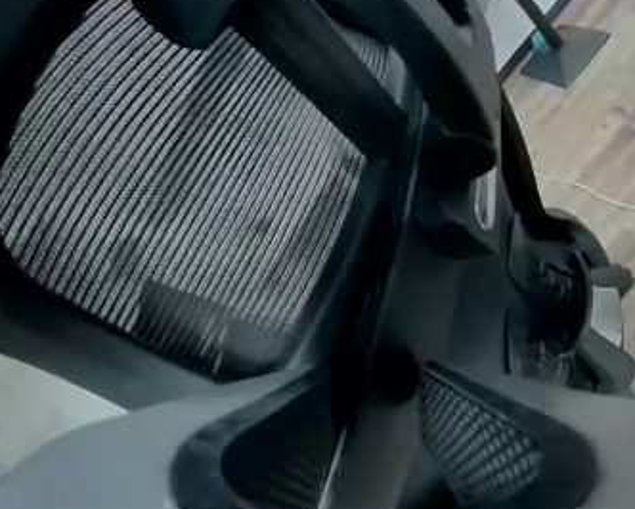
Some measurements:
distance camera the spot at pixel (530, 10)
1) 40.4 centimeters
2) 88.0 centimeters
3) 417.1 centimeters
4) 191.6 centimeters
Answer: 2
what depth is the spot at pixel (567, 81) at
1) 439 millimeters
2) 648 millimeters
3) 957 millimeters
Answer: 3
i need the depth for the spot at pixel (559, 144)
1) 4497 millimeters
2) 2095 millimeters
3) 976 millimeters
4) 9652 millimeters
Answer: 3
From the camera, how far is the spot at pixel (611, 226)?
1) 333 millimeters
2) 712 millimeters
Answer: 2
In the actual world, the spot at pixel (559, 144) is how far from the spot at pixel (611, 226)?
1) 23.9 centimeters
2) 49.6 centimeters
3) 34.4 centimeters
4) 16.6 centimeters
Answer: 2
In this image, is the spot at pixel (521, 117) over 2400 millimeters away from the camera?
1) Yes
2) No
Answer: 2
